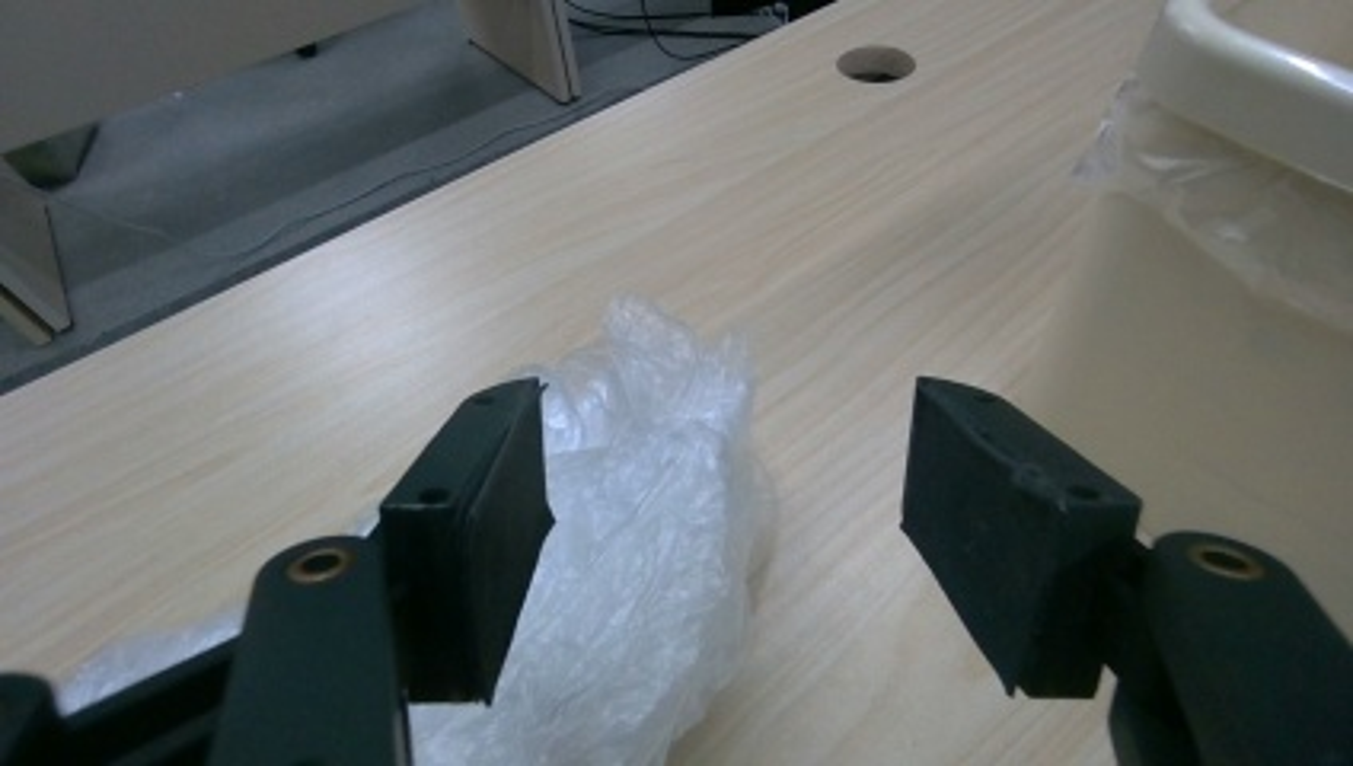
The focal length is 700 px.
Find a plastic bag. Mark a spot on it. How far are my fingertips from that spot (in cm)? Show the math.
Where the fingertips would meet: pixel (735, 429), depth ≈ 11.4 cm
Plastic bag: pixel (1255, 215), depth ≈ 15.3 cm
Forward = object depth - fingertip depth = 15.3 - 11.4 = 3.9 cm
Right of the fingertips ≈ 11.9 cm
Down from the fingertips ≈ -4.5 cm
Straight-line distance = sqrt(forward^2 + right^2 + down^2) = sqrt(3.9^2 + 11.9^2 + (-4.5)^2) = 13.3 cm
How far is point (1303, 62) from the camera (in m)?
0.136
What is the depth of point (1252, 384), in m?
0.175
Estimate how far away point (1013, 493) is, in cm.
7.7
